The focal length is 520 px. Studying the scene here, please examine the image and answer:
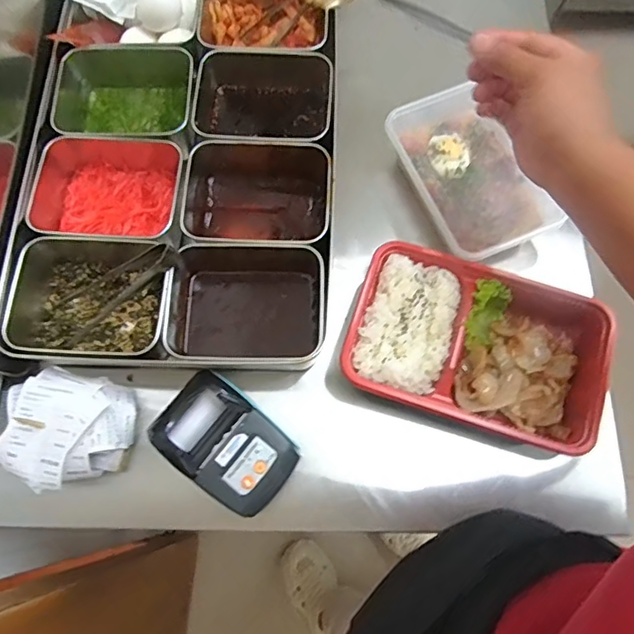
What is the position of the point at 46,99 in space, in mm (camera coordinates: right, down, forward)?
(-258, -208, 493)

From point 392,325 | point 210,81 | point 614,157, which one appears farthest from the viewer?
point 210,81

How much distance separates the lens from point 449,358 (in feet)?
1.476

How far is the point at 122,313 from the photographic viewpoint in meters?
0.493

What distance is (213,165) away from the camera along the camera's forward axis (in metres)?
0.520

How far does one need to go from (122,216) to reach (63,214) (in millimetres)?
59

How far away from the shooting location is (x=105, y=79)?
1.829ft

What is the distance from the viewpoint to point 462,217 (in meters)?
0.486

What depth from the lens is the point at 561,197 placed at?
349 mm

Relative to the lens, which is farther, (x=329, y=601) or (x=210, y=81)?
(x=329, y=601)

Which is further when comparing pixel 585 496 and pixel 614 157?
pixel 585 496

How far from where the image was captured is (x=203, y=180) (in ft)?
1.693

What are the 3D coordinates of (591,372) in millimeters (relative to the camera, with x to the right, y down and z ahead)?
(239, 48, 450)

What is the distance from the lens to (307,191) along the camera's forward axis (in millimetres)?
532

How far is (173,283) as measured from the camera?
0.451 metres

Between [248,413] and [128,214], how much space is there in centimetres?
23.4

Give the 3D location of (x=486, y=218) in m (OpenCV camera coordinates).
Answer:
(0.160, -0.093, 0.488)

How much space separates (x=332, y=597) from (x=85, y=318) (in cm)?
88.5

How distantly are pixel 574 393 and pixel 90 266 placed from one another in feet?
1.524

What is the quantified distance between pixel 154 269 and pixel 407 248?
0.226 metres

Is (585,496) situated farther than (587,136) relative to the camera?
Yes

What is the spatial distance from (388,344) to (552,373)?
0.150 metres

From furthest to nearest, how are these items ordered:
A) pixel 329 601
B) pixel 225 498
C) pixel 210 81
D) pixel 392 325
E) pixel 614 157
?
pixel 329 601 → pixel 210 81 → pixel 392 325 → pixel 225 498 → pixel 614 157
